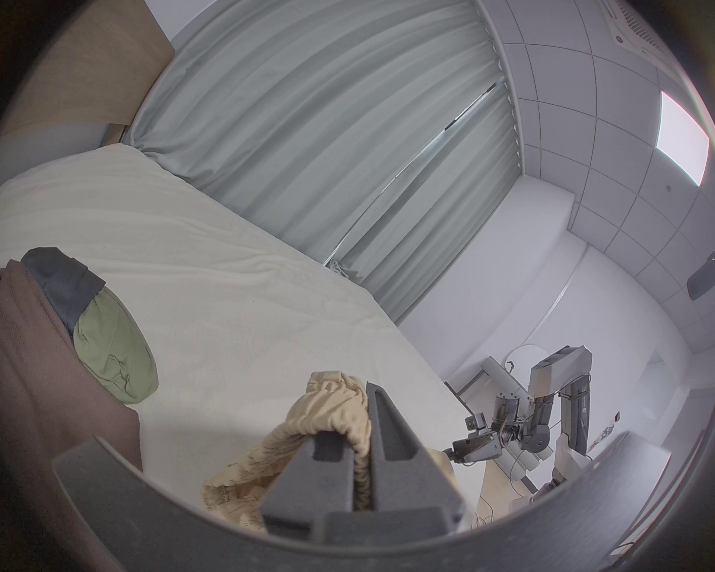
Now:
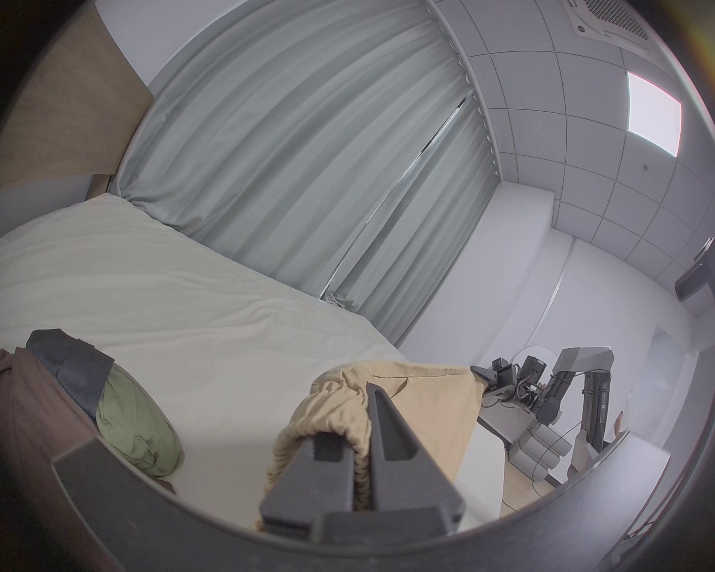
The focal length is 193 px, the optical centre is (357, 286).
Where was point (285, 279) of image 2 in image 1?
[291, 242]
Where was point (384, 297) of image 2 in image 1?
[389, 273]
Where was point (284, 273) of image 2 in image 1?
[291, 235]
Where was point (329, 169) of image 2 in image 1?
[348, 134]
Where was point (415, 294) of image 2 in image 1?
[420, 274]
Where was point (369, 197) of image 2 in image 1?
[386, 168]
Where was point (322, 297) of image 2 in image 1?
[327, 265]
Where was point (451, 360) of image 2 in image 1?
[448, 345]
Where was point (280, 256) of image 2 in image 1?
[289, 217]
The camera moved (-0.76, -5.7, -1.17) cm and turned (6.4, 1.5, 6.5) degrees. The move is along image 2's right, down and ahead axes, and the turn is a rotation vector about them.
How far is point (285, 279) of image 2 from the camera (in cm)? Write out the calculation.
Same point in image 1: (291, 242)
Lens distortion: small
Corrected for the turn = (291, 242) rotated by (-6.4, -1.5, -6.5) degrees = (283, 272)
Disparity in y = 272 − 279 = -7 px, too small to triangulate
Depth by eye ≈ 120.7 cm
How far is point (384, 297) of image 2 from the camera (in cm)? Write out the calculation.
Same point in image 1: (389, 273)
Lens distortion: small
Corrected for the turn = (389, 273) rotated by (-6.4, -1.5, -6.5) degrees = (383, 291)
Disparity in y = 291 − 297 = -6 px, too small to triangulate
Depth by eye ≈ 184.8 cm
